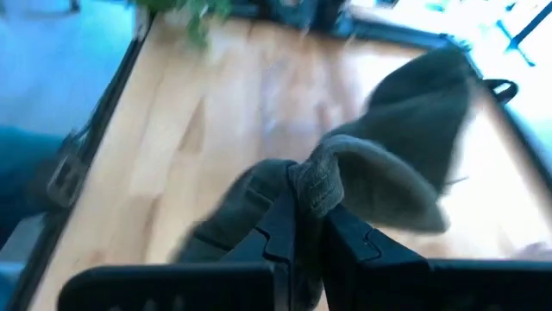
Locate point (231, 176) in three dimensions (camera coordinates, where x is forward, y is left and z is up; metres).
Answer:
(0.391, 0.067, -0.028)

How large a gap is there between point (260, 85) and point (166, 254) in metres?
0.316

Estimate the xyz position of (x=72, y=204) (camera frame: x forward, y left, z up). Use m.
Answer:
(0.329, 0.246, -0.056)

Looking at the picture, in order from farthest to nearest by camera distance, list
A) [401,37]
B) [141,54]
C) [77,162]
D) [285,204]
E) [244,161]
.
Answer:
[401,37] → [141,54] → [244,161] → [77,162] → [285,204]

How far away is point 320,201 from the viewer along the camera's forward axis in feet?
0.305

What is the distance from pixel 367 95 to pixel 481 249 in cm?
31.4

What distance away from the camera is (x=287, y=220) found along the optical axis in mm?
79

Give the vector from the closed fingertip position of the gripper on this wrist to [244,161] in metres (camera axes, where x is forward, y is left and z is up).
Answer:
(0.299, 0.062, 0.012)

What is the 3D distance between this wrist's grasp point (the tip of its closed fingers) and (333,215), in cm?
2.6

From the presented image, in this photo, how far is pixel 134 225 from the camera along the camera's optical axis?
0.330m

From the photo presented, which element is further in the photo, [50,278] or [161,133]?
[161,133]

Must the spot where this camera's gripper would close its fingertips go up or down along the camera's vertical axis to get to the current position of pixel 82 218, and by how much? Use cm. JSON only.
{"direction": "down", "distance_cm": 5.3}

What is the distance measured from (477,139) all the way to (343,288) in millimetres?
595

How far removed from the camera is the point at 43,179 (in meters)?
0.286

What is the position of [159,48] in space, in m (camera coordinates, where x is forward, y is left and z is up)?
(0.509, 0.219, 0.197)

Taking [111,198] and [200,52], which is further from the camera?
[200,52]

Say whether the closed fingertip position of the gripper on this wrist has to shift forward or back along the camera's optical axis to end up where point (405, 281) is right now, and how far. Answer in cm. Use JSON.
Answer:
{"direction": "back", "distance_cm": 6.7}

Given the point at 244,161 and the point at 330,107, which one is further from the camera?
the point at 330,107

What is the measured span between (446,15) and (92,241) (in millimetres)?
964

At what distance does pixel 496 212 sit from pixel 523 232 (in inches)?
1.78

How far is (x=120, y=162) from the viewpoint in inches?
14.59

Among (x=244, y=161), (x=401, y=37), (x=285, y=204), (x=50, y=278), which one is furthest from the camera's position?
(x=401, y=37)

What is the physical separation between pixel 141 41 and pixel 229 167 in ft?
1.026

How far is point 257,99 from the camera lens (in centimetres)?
48.3

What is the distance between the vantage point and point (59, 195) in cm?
29.9

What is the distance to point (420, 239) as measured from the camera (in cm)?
39.0

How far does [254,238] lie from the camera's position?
0.068 metres
